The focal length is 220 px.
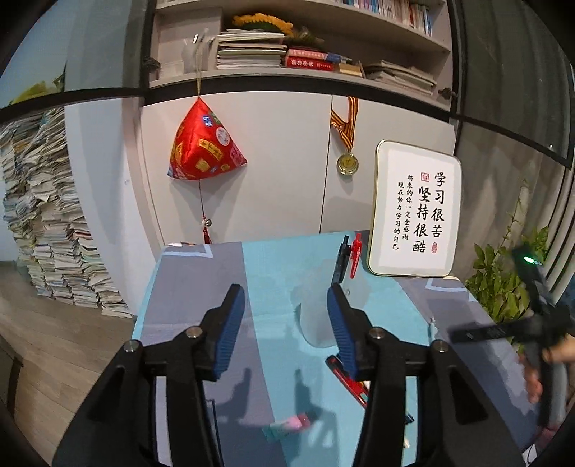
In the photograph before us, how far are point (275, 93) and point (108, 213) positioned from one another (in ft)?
1.884

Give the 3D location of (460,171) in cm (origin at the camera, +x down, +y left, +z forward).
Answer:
(-12.5, -34.0, 32.7)

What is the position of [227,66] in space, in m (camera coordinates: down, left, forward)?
(-0.460, 0.169, 0.458)

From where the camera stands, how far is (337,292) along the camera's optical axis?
0.353 ft

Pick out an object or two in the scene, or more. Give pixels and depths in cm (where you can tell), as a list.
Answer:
- frosted cup (316, 320): 22.8 cm
- framed calligraphy board (417, 212): 34.7 cm
- black pen (341, 262): 24.5 cm
- pink eraser (291, 426)

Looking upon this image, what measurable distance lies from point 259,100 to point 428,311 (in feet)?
1.920

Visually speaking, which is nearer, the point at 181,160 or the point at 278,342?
the point at 278,342

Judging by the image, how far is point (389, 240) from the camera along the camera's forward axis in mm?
359

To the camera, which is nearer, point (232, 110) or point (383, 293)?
point (383, 293)

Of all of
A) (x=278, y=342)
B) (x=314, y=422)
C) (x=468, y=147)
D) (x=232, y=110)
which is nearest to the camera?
(x=314, y=422)

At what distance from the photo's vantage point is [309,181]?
62.5 cm

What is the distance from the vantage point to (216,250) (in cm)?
41.4

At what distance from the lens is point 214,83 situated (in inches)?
17.55

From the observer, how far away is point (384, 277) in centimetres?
36.4

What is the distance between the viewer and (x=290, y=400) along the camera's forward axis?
192 millimetres

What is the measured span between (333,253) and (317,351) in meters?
0.214

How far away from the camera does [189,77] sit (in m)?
0.418

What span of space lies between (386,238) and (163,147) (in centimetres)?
57.4
